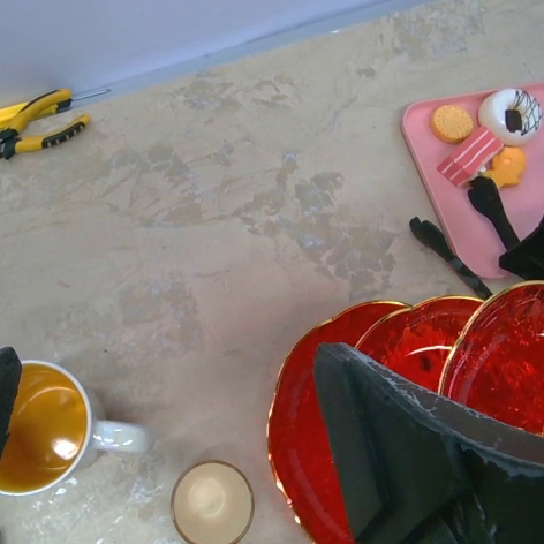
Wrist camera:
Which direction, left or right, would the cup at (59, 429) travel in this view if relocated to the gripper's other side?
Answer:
Right
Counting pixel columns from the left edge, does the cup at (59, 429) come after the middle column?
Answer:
No
